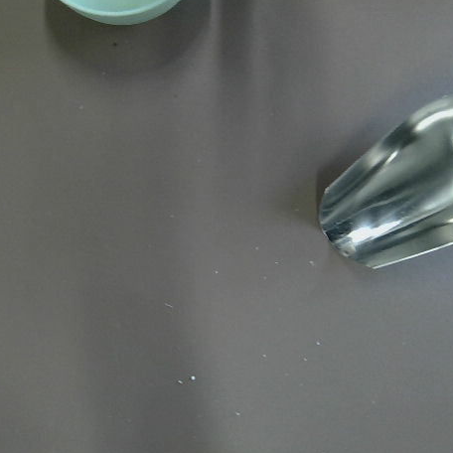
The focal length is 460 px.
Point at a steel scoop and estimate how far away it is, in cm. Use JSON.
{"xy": [419, 196], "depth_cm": 32.7}
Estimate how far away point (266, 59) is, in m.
0.366
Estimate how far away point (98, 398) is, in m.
0.373
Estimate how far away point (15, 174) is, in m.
0.380
